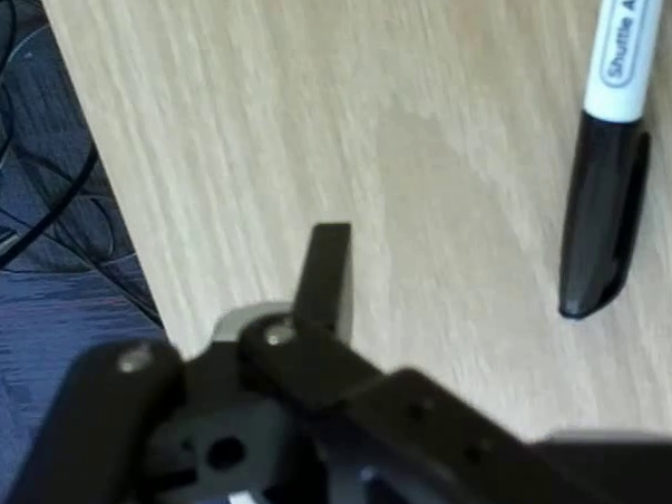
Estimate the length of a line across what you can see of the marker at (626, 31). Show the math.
Real size ≈ 1.3 cm
Opposite edges: (598, 27), (657, 36)
Size in the image = √((657 − 598)² + (36 − 27)²) = 60 px
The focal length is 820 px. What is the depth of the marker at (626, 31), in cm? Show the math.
Distance = focal length × real size / size in the image = 820 × 1.3 / 60 = 17.8 cm
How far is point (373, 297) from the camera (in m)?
0.228
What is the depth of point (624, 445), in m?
0.096
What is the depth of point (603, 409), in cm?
22.8
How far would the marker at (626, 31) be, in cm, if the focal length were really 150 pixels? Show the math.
Distance = focal length × real size / size in the image = 150 × 1.3 / 60 = 3.2 cm
